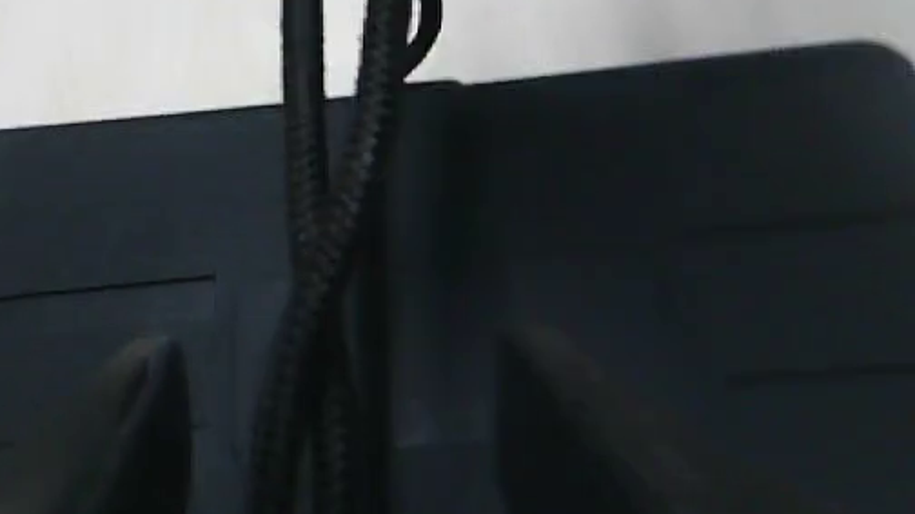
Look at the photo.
Query: Work out how far the gripper fingertips are from the case at <716, 200>. In inches, please. Digits only.
Result: 5
